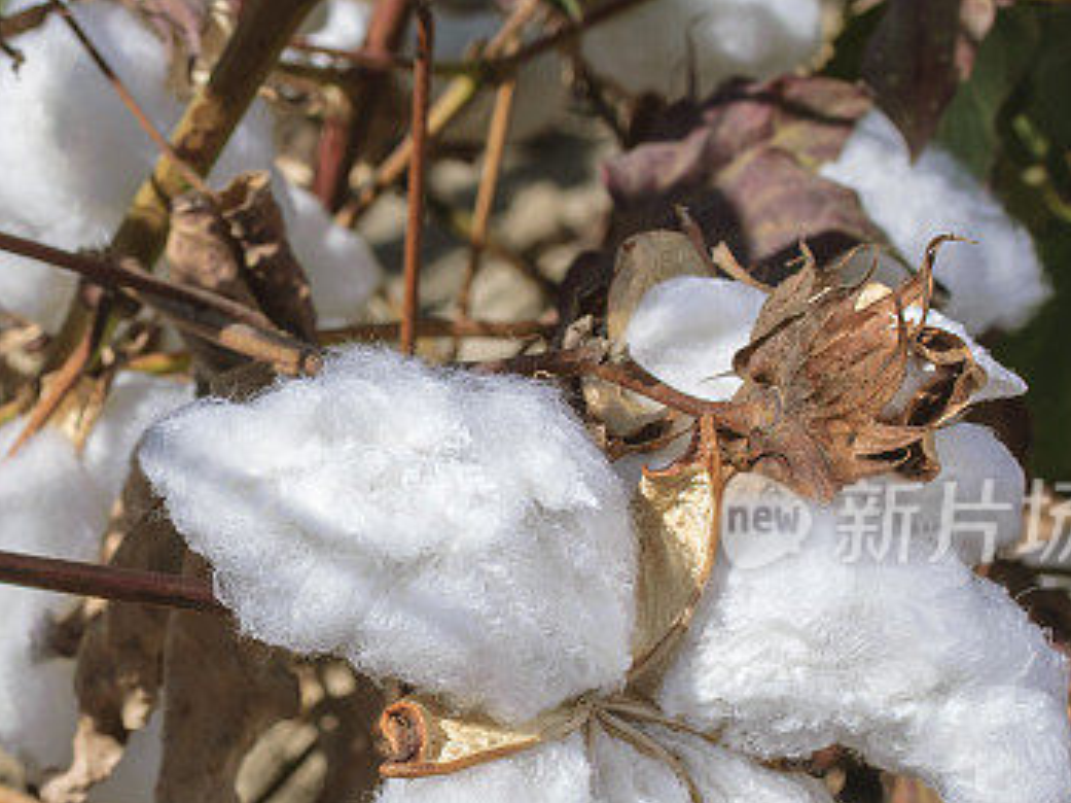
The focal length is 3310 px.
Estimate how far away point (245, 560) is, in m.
0.383
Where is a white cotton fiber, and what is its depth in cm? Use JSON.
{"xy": [415, 526], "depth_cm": 38.1}
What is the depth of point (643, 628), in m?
0.399
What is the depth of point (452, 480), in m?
0.383
